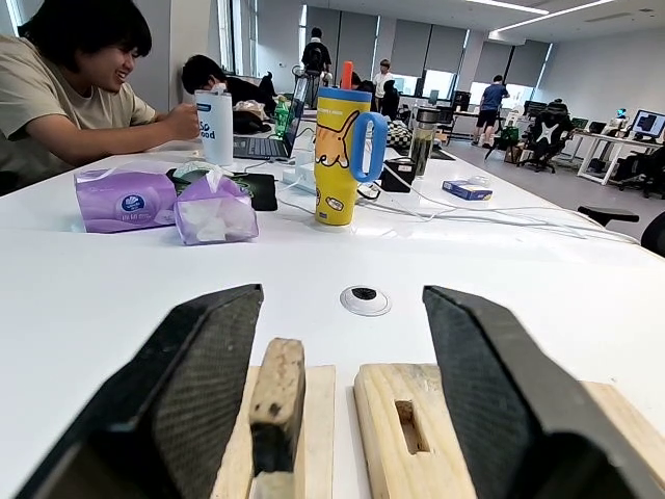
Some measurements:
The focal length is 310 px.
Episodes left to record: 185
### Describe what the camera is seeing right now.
A black two-jaw gripper is over wooden pieces on a white table, with tissue packs, a yellow tumbler, a laptop and people in an office behind.

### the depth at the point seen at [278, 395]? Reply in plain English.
Estimated at 8.3 cm.

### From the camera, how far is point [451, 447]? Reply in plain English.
Somewhere near 19.1 cm.

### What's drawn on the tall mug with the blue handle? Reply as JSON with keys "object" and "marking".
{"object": "mug", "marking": "cartoon animal"}

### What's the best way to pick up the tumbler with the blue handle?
Grip the handle, keep it upright

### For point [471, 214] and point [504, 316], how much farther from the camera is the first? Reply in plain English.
I'd say 61.7 cm.

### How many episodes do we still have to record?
185 episodes

